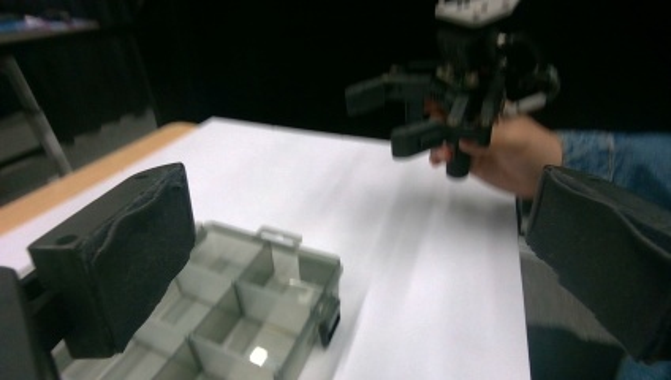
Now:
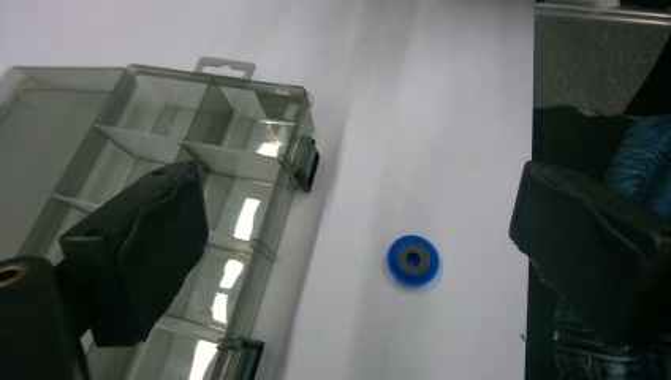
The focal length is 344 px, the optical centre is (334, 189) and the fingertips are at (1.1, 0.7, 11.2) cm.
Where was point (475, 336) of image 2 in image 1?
out of view
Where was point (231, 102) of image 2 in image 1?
[275, 262]
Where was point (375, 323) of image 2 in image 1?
out of view
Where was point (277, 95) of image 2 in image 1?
[315, 262]
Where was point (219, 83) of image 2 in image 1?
[272, 244]
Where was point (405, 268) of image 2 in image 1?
out of view
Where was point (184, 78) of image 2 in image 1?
[245, 238]
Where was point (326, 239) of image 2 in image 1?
out of view
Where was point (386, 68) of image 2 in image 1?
[402, 260]
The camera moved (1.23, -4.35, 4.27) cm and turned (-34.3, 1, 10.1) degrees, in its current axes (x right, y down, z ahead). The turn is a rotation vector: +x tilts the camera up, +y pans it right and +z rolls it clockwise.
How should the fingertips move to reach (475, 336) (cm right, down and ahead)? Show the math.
In image 1: out of view, so can't triangulate
Depth ≈ 18.1 cm
Right of the camera = (x - centre x) * depth / focal length = (475 - 334) * 18.1 / 344 = 7.4 cm
Down from the camera = (y - centre y) * depth / focal length = (336 - 189) * 18.1 / 344 = 7.7 cm
From the fingertips = (right, down, depth) - fingertips = (7.4, 7.7, 18.1) - (1.1, 0.7, 11.2) = (6.3, 7.0, 6.9) cm
Between the fingers? no
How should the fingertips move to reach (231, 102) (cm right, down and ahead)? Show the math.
In image 1: (275, 262)
Lens distortion: small
Without the rotation = (275, 262) rotated by (34.3, -1, -10.1) degrees = (261, 60)
Shift in y = 60 - 102 = -42 px
Pixels from centre = 60 - 189 = -129 px
Depth = (focal length * move down - pixels from centre * move ahead) / shift = (344 * (-4.35) - (-129) * 4.27) / (-42) = (-1496.4 - (-550.83)) / (-42) = -945.57 / (-42) = 22.5 cm
Right of the camera = (x - centre x) * depth / focal length = (231 - 334) * 22.5 / 344 = -6.7 cm
Down from the camera = (y - centre y) * depth / focal length = (102 - 189) * 22.5 / 344 = -5.7 cm
From the fingertips = (right, down, depth) - fingertips = (-6.7, -5.7, 22.5) - (1.1, 0.7, 11.2) = (-7.8, -6.4, 11.3) cm
Between the fingers? no
